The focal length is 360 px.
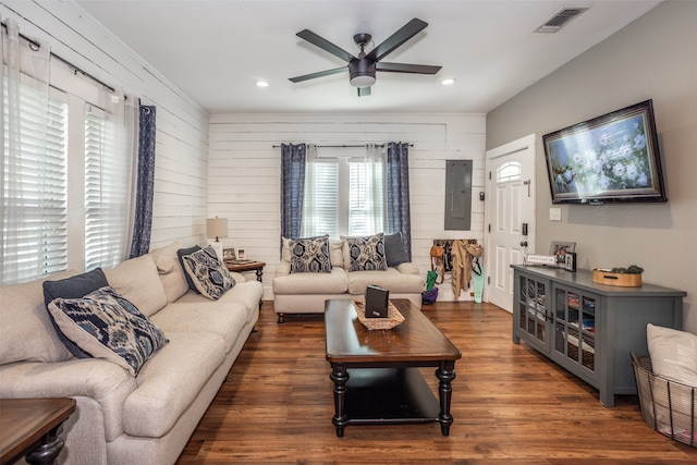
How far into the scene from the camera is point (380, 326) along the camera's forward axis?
240 cm

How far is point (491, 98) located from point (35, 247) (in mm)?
4658

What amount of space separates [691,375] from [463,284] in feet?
10.4

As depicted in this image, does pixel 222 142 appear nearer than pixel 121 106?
No

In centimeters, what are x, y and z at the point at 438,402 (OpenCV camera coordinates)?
(58, 110, 234)

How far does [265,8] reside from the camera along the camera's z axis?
2514mm

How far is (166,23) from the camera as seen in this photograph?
2723 millimetres

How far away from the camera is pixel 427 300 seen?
16.4 feet

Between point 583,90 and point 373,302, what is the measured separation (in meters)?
2.69

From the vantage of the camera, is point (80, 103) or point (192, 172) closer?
point (80, 103)

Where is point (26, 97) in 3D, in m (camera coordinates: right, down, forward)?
(-1.81, -0.76, 2.03)

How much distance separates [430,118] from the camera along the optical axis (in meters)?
5.16

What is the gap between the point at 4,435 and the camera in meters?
1.05

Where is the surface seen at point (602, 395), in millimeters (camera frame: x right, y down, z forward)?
(1694, 1088, 2404)

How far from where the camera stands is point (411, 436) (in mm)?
2061

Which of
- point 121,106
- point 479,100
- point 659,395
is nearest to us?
point 659,395

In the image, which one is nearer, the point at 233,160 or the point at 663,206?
the point at 663,206

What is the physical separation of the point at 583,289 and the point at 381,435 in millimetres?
1722

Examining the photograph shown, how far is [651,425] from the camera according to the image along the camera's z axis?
213 centimetres

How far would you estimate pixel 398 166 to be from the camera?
5.05 m

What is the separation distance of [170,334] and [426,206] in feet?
12.6

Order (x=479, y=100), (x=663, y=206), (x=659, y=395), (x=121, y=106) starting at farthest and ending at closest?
(x=479, y=100) > (x=121, y=106) > (x=663, y=206) > (x=659, y=395)

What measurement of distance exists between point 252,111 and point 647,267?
15.3 feet
